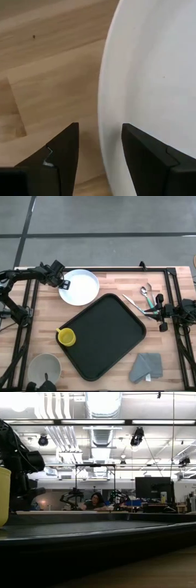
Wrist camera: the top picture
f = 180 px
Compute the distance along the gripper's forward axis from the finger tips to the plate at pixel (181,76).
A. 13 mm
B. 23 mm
B. 23 mm

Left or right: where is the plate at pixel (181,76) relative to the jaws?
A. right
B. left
A. right

